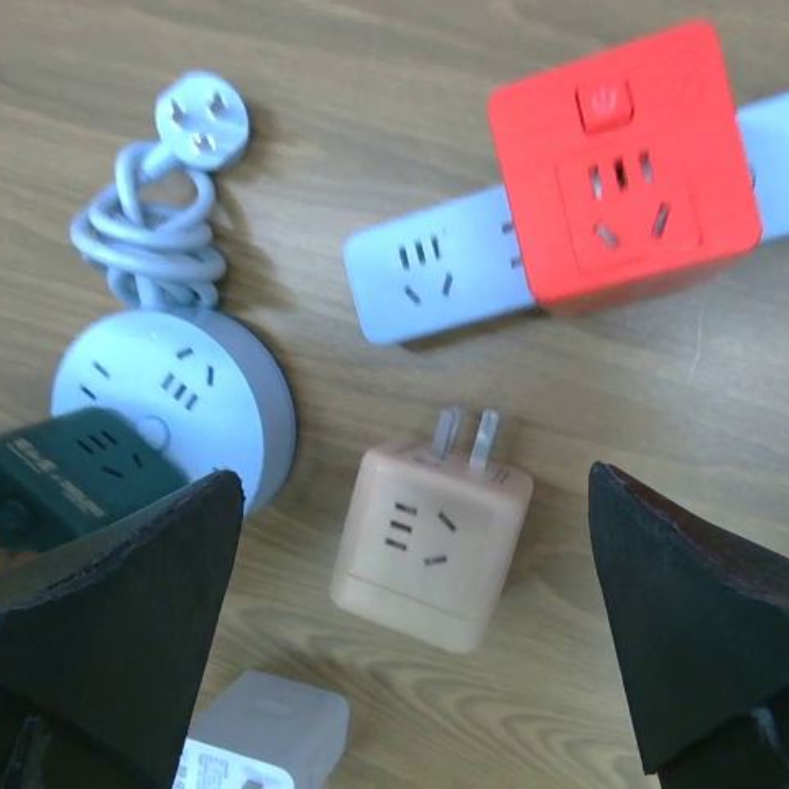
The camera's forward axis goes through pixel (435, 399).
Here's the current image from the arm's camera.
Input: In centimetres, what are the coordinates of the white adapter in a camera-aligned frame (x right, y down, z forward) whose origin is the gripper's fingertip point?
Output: [-6.3, 11.2, 9.9]
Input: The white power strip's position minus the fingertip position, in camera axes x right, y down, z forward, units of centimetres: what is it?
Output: [0.5, -6.6, 8.9]
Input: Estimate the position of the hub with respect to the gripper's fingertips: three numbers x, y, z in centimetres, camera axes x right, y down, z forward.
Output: [-10.0, -2.7, 11.0]
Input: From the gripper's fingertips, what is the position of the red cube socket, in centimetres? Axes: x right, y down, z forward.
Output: [5.3, -8.0, 1.6]
